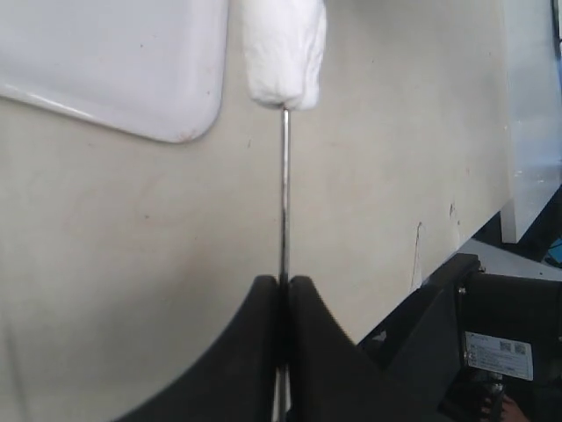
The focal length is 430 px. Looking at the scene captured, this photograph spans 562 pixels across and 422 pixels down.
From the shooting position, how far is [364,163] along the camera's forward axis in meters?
0.357

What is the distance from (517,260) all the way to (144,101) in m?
1.564

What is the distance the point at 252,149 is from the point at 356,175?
12.3cm

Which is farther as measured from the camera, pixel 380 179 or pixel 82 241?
pixel 380 179

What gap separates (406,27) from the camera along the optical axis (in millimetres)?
437

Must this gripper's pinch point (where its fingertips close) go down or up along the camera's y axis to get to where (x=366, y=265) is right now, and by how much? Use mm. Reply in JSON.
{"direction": "down", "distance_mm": 28}

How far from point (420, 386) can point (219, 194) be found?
1.028 ft

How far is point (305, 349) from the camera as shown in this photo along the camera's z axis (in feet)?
0.263

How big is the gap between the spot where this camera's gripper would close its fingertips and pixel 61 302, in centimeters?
9.5

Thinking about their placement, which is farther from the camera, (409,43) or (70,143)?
(409,43)

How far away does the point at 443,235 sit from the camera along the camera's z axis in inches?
19.60

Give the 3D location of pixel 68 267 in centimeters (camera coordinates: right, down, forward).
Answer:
(-8.0, 2.9, 16.6)

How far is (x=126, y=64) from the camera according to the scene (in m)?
0.189

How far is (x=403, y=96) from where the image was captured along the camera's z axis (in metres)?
0.425

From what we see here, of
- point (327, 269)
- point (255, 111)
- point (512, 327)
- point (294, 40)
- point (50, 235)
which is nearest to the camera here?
point (294, 40)

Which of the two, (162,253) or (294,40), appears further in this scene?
(162,253)

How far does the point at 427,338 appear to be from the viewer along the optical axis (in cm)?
41.9

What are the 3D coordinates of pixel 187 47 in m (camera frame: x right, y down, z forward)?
(-0.045, -0.071, 0.214)

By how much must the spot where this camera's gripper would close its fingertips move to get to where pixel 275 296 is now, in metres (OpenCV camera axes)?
(-0.003, -0.007, -0.018)

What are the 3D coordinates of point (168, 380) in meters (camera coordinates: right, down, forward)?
(-0.051, 0.086, 0.199)

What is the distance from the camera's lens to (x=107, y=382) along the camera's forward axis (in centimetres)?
17.6

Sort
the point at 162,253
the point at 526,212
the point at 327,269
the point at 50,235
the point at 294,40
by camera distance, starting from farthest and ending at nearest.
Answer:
the point at 526,212 > the point at 327,269 > the point at 162,253 > the point at 50,235 > the point at 294,40

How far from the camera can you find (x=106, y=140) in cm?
18.0

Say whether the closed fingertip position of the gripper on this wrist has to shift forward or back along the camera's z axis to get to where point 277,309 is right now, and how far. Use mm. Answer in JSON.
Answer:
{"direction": "back", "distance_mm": 22}

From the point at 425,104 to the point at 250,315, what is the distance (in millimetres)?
430

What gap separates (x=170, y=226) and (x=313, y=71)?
12.4cm

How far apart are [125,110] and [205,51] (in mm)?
58
